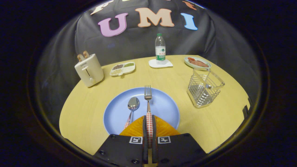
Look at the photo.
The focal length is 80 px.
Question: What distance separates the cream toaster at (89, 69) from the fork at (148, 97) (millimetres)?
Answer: About 333 millimetres.

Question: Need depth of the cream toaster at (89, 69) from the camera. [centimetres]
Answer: About 28.0 centimetres.

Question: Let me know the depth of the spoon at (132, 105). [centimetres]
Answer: About 21.8 centimetres.

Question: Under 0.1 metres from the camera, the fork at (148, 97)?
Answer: No.

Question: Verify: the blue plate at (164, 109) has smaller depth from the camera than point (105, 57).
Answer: Yes.

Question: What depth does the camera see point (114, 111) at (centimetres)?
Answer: About 20.6 centimetres.

